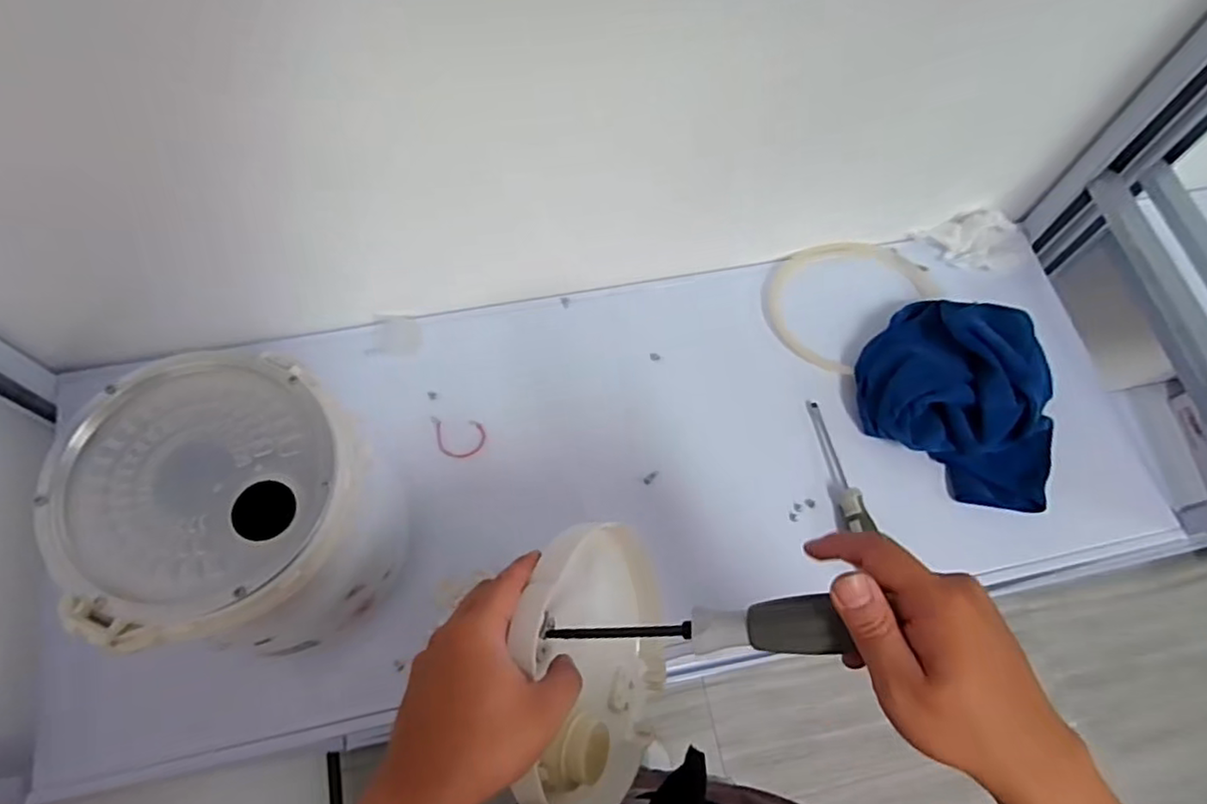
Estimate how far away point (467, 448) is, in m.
0.66
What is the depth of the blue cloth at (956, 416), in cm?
66.7
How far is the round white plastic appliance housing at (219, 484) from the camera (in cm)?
50.1
